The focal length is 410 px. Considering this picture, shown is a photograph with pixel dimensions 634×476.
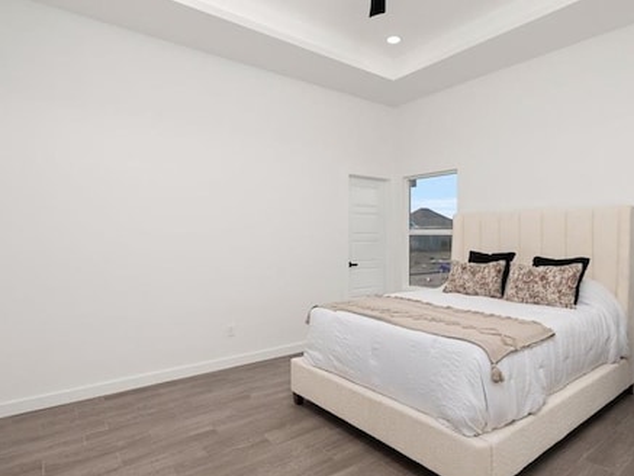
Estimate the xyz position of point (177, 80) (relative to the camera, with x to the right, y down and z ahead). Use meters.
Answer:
(-1.22, -1.41, 3.84)

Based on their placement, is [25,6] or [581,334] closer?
[581,334]

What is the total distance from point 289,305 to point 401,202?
205cm

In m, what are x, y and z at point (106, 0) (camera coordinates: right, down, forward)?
(-1.52, -1.74, 3.21)

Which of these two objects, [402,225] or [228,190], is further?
[402,225]

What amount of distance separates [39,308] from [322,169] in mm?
2898

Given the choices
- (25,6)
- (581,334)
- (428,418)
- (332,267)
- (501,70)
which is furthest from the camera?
(332,267)

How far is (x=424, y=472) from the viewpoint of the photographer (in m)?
2.17

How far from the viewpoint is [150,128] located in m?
3.71

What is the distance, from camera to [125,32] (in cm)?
361

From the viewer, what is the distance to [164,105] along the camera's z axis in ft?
12.4

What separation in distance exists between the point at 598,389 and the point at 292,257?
3.01m

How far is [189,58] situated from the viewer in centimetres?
390

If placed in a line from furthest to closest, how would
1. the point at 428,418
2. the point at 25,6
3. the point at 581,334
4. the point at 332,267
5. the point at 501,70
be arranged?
the point at 332,267 > the point at 501,70 > the point at 25,6 > the point at 581,334 > the point at 428,418

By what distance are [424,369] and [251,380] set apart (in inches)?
79.8

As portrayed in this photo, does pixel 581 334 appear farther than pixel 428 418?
Yes

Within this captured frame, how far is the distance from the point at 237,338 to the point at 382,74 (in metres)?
3.16

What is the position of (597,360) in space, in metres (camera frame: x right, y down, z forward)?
(1.96, 0.86, 2.68)

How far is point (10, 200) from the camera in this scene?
10.4ft

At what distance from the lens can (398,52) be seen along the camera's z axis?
4332 mm

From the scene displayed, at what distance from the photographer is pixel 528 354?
6.91ft

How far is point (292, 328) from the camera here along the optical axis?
452cm

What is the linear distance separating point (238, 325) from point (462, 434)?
2686 millimetres
